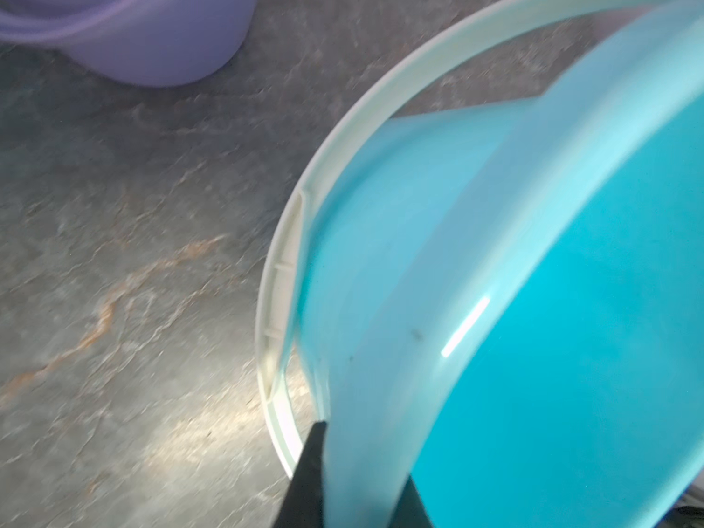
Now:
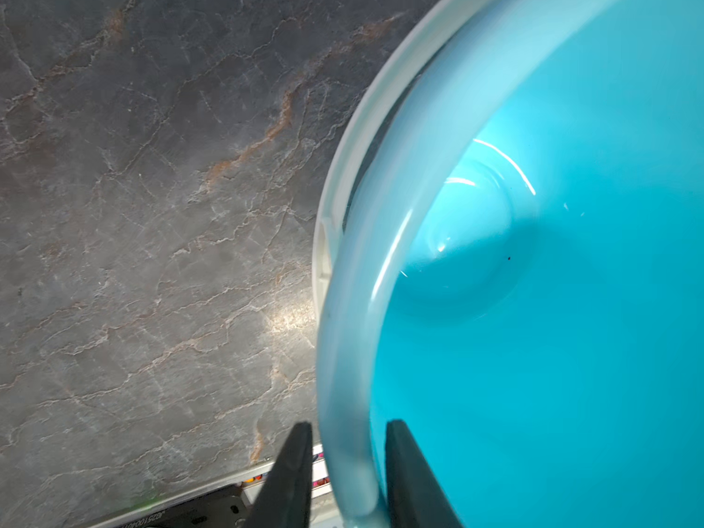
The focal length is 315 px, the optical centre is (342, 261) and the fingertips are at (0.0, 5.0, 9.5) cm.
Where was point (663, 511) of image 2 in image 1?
out of view
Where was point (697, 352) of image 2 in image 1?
out of view
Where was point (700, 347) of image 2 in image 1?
out of view
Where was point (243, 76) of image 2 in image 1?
[57, 291]
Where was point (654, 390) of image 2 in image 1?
out of view
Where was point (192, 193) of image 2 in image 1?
out of view
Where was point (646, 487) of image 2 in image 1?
out of view
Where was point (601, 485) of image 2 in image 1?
out of view
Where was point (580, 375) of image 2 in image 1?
out of view
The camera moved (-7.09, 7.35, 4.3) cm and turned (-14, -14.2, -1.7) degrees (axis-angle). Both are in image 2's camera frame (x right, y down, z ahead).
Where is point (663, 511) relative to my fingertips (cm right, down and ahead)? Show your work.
Match in image 1: out of view, so can't triangulate
Estimated depth: about 11.6 cm
Right of the camera: about 11.9 cm
Down from the camera: about 8.7 cm
From the fingertips = (right, down, depth) - fingertips = (11.9, 8.7, 11.6) - (0.0, 5.0, 9.5) = (11.9, 3.7, 2.1) cm
Is that point where the fingertips would close? no
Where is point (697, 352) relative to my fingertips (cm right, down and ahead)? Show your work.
Match in image 1: out of view, so can't triangulate
Estimated depth: about 12.8 cm
Right of the camera: about 14.5 cm
Down from the camera: about 3.5 cm
From the fingertips = (right, down, depth) - fingertips = (14.5, 3.5, 12.8) - (0.0, 5.0, 9.5) = (14.5, -1.5, 3.3) cm
Is that point where the fingertips would close? no
